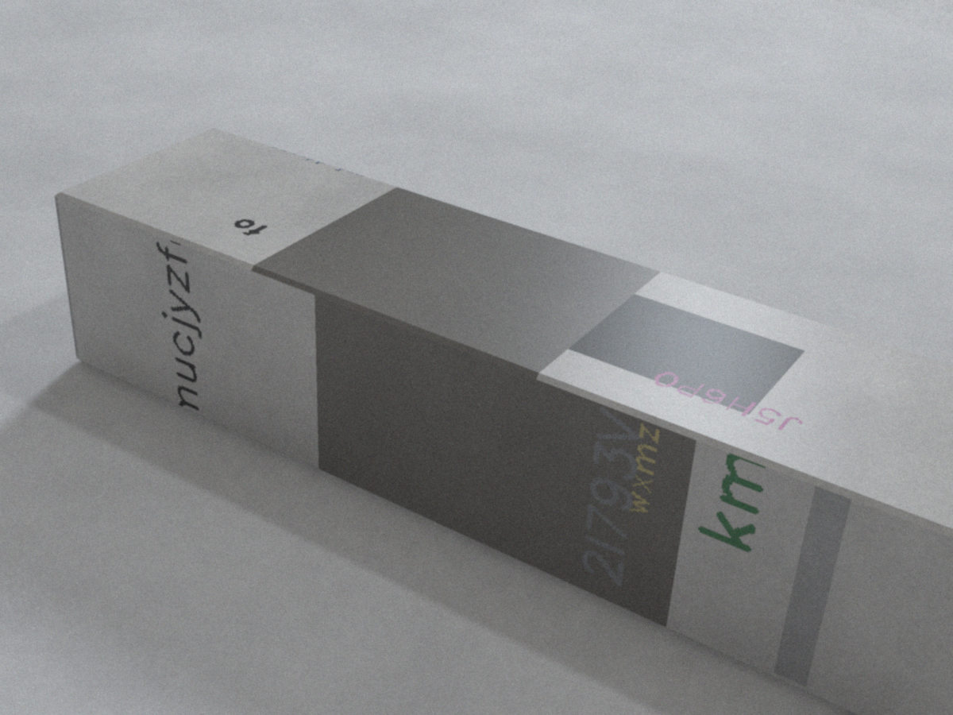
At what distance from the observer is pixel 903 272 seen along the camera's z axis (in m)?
0.319

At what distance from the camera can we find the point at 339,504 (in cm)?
23.2

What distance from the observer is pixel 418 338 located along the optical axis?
21.1cm

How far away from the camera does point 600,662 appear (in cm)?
20.2

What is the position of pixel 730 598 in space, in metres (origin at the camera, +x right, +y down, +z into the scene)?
(0.038, 0.036, 0.198)

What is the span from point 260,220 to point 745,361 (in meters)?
0.093

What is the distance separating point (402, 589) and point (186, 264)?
71mm

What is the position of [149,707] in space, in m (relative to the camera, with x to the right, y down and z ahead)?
(-0.047, 0.051, 0.190)

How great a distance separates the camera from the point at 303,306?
0.732 feet

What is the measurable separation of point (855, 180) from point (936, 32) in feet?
0.513

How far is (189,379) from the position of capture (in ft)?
0.819

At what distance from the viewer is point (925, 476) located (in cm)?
18.2

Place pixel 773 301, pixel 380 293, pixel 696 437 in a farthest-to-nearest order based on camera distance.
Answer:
1. pixel 773 301
2. pixel 380 293
3. pixel 696 437

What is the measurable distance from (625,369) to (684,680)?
0.158 ft

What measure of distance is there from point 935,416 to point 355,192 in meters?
0.117

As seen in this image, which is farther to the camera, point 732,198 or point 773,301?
point 732,198

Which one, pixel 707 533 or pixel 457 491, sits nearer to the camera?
pixel 707 533

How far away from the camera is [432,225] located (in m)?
0.243

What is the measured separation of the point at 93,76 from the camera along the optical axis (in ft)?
1.344

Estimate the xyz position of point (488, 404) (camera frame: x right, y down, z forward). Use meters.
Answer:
(0.002, 0.008, 0.209)

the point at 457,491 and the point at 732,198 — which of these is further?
the point at 732,198

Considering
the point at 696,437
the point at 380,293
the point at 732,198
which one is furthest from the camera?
the point at 732,198

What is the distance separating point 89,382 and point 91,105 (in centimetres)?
15.5
